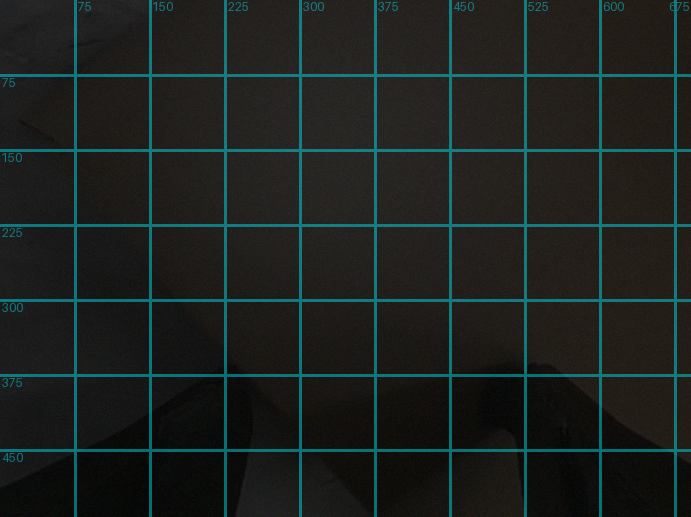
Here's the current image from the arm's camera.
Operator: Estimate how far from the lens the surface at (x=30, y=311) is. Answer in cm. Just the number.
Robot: 13.3
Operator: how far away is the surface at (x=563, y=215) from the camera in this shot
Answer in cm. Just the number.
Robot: 14.3
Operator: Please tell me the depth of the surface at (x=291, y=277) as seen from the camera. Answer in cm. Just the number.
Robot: 11.9
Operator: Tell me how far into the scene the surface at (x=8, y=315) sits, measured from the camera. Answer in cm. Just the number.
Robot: 13.1
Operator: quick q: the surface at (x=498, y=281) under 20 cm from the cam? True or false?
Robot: True.
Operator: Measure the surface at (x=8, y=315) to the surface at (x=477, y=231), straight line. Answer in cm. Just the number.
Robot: 7.9
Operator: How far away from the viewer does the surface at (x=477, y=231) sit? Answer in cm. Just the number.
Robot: 13.4
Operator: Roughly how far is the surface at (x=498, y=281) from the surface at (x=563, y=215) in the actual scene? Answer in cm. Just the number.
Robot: 1.9
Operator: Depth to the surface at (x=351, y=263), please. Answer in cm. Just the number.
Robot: 12.3
